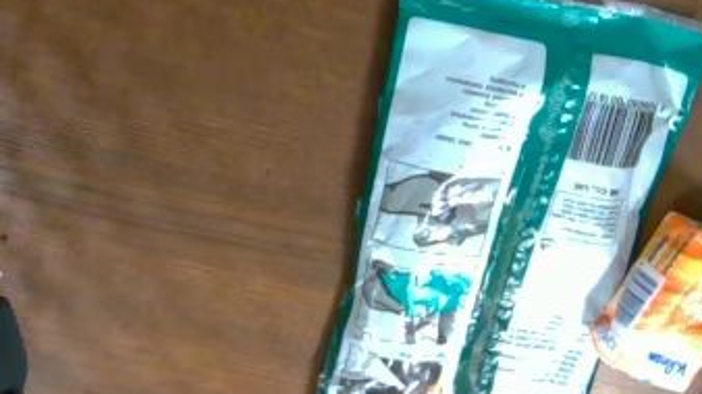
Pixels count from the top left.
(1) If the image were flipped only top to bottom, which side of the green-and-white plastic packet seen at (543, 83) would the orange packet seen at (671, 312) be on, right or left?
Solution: Right.
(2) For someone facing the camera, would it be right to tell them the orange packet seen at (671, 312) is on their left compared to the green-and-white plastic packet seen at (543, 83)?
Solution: Yes.
